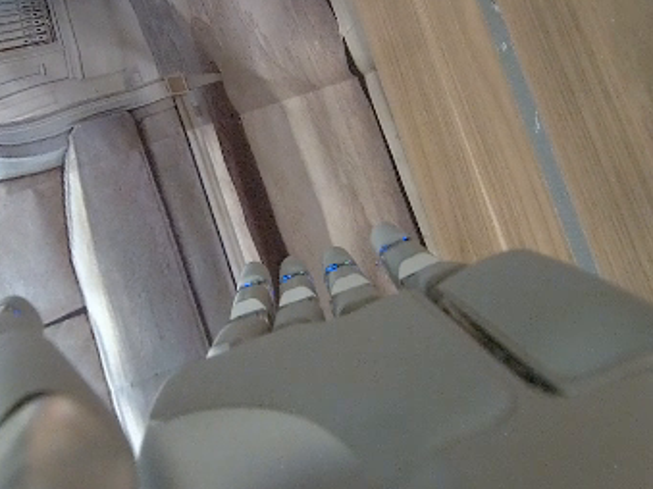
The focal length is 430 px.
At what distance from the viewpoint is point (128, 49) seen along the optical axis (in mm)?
485

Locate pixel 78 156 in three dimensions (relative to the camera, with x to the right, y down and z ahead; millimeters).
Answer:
(-282, -92, 432)

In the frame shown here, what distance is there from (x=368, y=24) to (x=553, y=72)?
0.31 m

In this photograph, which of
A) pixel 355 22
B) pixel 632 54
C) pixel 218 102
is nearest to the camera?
pixel 632 54

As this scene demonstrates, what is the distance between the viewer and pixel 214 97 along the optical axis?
1.642 ft

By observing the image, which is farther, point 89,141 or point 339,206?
point 339,206

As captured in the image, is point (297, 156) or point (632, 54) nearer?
point (632, 54)

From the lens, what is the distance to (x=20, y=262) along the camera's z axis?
0.42m

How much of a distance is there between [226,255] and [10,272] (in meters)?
0.25

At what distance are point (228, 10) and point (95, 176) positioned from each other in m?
0.28

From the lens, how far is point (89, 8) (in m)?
0.49

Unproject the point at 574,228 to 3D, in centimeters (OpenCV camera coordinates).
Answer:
(14.6, -1.0, 31.2)

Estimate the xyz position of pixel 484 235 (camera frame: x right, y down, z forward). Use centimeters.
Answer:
(13.5, -0.8, 44.0)

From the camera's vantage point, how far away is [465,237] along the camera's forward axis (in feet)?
1.57

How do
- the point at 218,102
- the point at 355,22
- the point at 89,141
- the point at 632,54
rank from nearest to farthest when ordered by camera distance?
1. the point at 632,54
2. the point at 89,141
3. the point at 218,102
4. the point at 355,22

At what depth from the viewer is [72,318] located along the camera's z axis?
1.406 feet

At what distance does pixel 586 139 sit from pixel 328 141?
303mm

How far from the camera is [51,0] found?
48.1 cm

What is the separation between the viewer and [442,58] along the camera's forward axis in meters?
0.40

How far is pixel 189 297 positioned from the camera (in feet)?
1.51

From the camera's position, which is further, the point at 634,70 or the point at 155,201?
the point at 155,201

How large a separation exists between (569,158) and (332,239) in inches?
10.60

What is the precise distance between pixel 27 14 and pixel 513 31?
53.3cm
